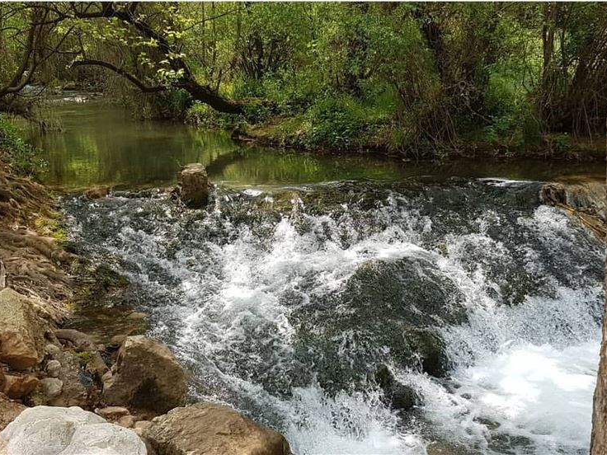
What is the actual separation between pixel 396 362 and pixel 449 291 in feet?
5.24

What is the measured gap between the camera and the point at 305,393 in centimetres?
481

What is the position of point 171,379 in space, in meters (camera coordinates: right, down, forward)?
(-1.07, 1.23, 4.37)

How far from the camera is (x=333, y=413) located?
4666 mm

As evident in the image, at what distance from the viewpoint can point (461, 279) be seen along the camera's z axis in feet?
22.1

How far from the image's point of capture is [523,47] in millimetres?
11098

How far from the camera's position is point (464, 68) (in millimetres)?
11427

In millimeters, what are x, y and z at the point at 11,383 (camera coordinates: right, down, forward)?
(-1965, 1050, 3629)

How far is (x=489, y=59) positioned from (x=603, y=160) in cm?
305

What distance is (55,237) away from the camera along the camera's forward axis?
23.5 feet

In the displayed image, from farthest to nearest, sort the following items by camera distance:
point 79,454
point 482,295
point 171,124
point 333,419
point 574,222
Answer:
point 171,124
point 574,222
point 482,295
point 333,419
point 79,454

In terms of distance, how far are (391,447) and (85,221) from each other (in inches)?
219

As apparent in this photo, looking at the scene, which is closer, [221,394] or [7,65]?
[221,394]

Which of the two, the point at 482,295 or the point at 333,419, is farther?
the point at 482,295

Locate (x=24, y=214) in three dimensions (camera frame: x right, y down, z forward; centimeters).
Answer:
(-381, -17, 738)

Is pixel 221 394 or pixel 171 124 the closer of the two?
pixel 221 394

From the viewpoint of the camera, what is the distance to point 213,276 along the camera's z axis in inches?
267

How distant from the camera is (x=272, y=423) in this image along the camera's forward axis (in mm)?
4440

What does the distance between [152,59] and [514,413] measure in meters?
14.4

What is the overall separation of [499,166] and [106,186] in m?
7.43

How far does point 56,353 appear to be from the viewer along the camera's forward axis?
4.43 m

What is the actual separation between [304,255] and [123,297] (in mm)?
2374

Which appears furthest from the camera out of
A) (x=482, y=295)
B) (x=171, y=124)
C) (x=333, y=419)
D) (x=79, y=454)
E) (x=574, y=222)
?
(x=171, y=124)
